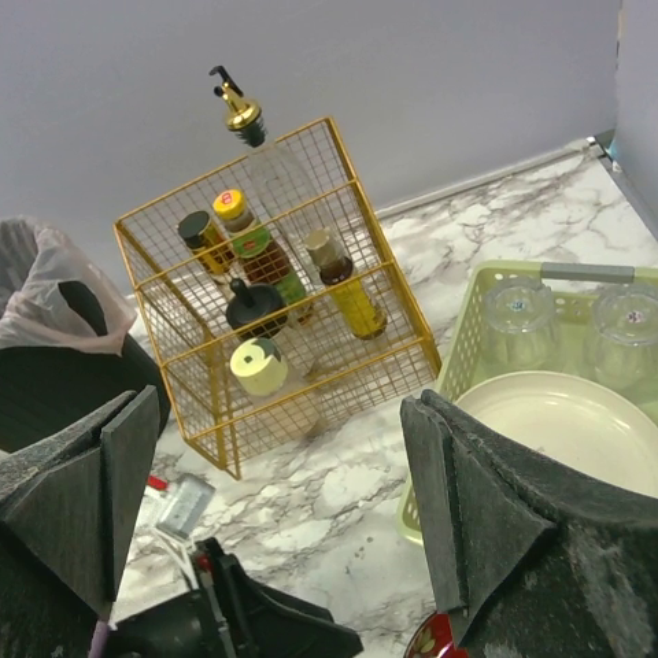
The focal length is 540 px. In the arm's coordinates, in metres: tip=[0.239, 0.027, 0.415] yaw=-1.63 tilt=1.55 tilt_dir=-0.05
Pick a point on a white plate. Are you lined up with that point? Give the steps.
White plate: at (565, 417)
Where the gripper would land, going straight down: (477, 641)
Gap right in the picture ≈ 0.120 m
Gap up in the picture ≈ 0.176 m
Picture right, in the arm's axes = (cos(yaw), sin(yaw)) = (cos(-1.63), sin(-1.63)) = (-0.059, -0.998)
Picture up, in the arm's axes = (-sin(yaw), cos(yaw)) = (0.998, -0.059)
Move = gap right · picture right + gap up · picture up = 0.120 · (-0.059, -0.998) + 0.176 · (0.998, -0.059) = (0.169, -0.130) m
Goal = tip + move = (0.239, 0.027) + (0.169, -0.130) = (0.408, -0.103) m
Distance to move = √(0.169² + (-0.130)²) = 0.213 m
Lined up (within 0.02 m)? 0.213 ≥ 0.02, so no
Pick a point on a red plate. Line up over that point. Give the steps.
Red plate: at (428, 636)
Where the gripper would land, going straight down: (477, 641)
Gap right in the picture ≈ -0.037 m
Gap up in the picture ≈ 0.004 m
Picture right, in the arm's axes = (cos(yaw), sin(yaw)) = (cos(-1.63), sin(-1.63)) = (-0.059, -0.998)
Picture up, in the arm's axes = (-sin(yaw), cos(yaw)) = (0.998, -0.059)
Move = gap right · picture right + gap up · picture up = -0.037 · (-0.059, -0.998) + 0.004 · (0.998, -0.059) = (0.006, 0.037) m
Goal = tip + move = (0.239, 0.027) + (0.006, 0.037) = (0.245, 0.064) m
Distance to move = √(0.006² + 0.037²) = 0.037 m
Lined up before the move (within 0.02 m)? 0.037 ≥ 0.02, so no
